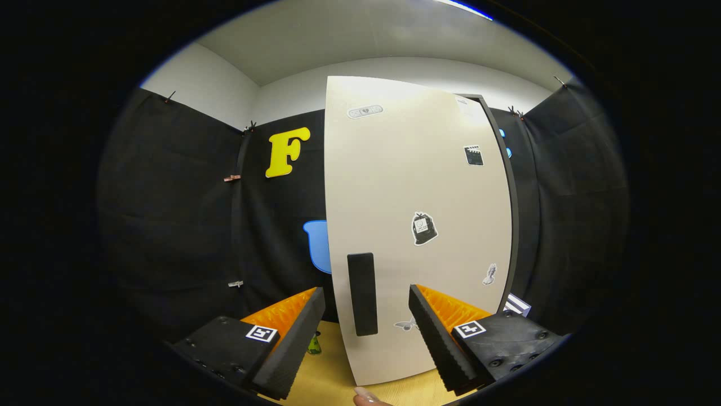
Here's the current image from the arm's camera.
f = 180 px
- Work out how far the spot at pixel (320, 188) is from the spot at pixel (248, 111). (in m) Roughly is fine.
- 1.38 m
- what is distance of the spot at pixel (276, 225) to the camera
(in m) Roughly is fine.
- 0.89 m
- What's the z-distance of the spot at pixel (248, 111) from the camera? (in m) Roughly is fine.
- 1.25 m
- Quick one: depth of the spot at pixel (320, 188)? (in m) Roughly is fine.
- 0.87 m
- camera to the spot at pixel (307, 212) distance pls
(in m) Roughly is fine.
- 0.87 m
- The spot at pixel (254, 118) — depth? (in m) Roughly is fine.
- 1.19 m
- what is distance of the spot at pixel (321, 175) to the camera
(in m) Roughly is fine.
- 0.88 m
